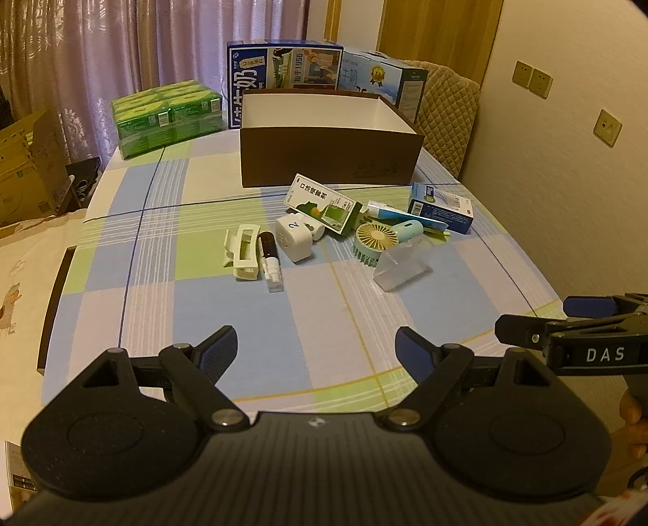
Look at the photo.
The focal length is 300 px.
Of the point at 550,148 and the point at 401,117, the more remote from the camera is the point at 550,148.
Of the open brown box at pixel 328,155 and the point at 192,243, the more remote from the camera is the open brown box at pixel 328,155.
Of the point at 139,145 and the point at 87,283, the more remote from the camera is the point at 139,145.
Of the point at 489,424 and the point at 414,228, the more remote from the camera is the point at 414,228.
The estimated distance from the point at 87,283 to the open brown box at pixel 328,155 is 45cm.
